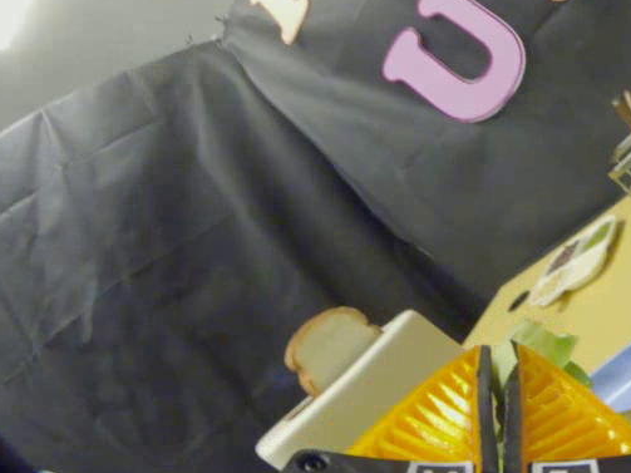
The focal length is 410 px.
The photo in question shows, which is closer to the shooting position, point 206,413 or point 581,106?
point 581,106

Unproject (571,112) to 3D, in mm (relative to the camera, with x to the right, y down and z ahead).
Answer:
(467, -272, 630)

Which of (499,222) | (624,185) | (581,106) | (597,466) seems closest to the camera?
(597,466)

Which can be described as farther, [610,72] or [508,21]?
[508,21]

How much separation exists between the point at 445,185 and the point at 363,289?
1.159ft

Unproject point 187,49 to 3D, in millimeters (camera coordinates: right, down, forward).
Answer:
(-548, -717, 1336)

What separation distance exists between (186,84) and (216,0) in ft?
1.551

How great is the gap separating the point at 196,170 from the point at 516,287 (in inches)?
34.16

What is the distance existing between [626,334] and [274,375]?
28.71 inches

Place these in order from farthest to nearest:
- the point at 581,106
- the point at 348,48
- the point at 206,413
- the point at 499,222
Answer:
the point at 348,48, the point at 499,222, the point at 206,413, the point at 581,106

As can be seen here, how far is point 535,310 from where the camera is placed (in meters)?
0.556

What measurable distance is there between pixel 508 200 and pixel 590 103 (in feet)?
1.053

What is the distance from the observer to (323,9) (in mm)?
983

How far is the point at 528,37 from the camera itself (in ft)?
2.011

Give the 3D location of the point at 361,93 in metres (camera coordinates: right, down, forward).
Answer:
(0.101, -0.422, 1.020)

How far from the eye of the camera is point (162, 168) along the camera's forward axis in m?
1.080

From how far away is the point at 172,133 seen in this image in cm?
114.1

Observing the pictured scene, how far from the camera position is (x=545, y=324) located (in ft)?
1.563

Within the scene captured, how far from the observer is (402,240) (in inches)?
42.73

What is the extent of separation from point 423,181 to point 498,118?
0.928ft

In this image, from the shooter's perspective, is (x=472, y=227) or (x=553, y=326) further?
(x=472, y=227)

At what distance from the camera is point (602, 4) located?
0.470 metres

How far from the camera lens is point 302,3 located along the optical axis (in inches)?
40.57
